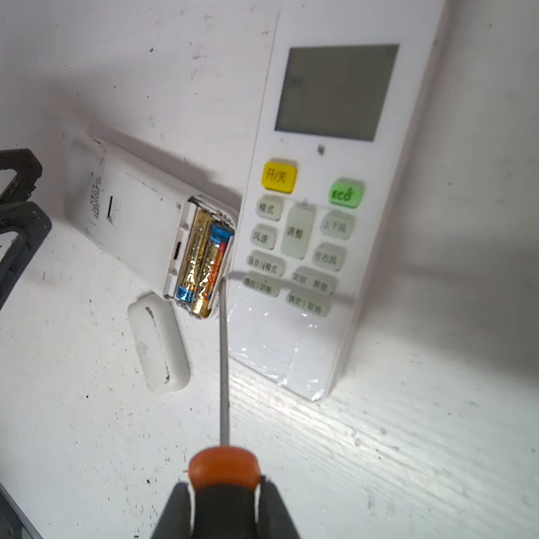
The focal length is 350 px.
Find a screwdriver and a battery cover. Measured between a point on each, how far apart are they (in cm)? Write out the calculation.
Screwdriver: pixel (223, 361), depth ≈ 13.7 cm
Battery cover: pixel (158, 346), depth ≈ 19.4 cm
Difference across the image ≈ 3.7 cm
Depth difference = 19.4 − 13.7 = 5.7 cm
Straight-line distance = √(difference across the image² + depth difference²) = √(3.7² + 5.7²) = 6.8 cm
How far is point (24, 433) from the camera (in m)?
0.367
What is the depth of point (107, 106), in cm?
20.3
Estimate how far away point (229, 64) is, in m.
0.150
